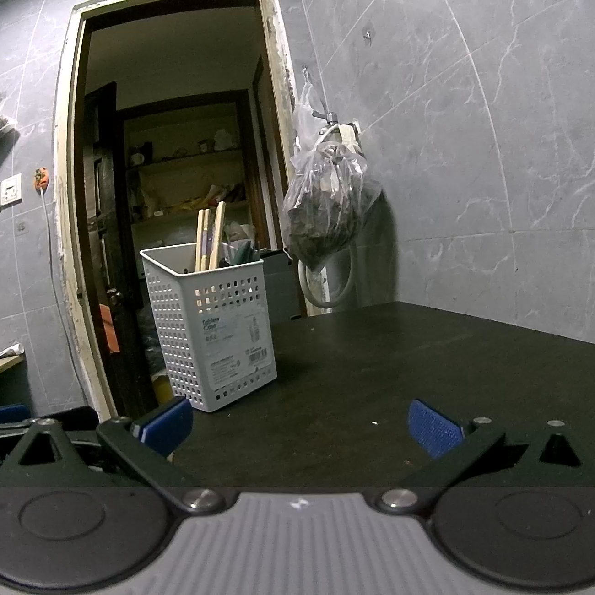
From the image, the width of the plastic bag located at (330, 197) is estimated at 7.0 inches.
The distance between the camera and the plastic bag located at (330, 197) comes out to 26.8 inches.
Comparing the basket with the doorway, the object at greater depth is the doorway.
